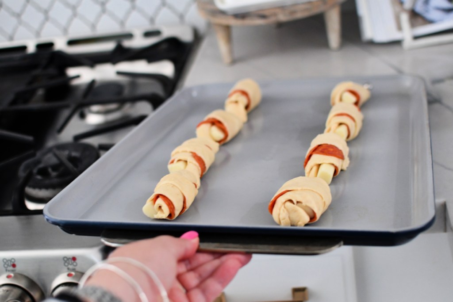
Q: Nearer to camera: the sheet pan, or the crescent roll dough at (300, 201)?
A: The crescent roll dough
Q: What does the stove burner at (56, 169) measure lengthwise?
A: 0.088 m
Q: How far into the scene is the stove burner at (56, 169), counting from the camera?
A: 0.758 m
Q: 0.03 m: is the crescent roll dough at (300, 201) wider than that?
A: Yes
